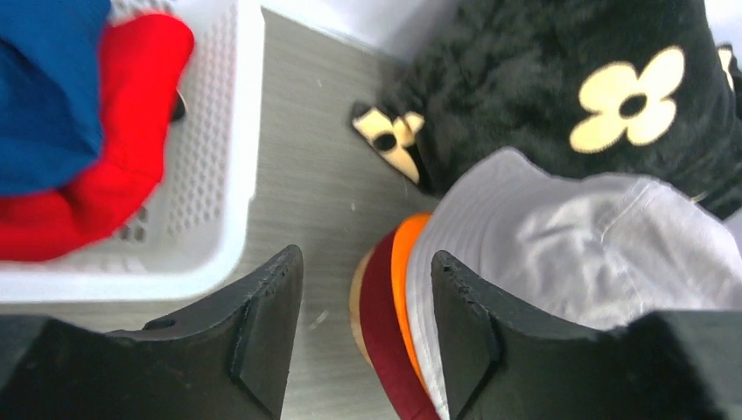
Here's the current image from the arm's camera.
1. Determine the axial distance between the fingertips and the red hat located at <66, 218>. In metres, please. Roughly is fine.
0.04 m
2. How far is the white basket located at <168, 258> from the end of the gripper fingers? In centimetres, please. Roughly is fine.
16 cm
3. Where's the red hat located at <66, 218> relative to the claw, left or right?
Left
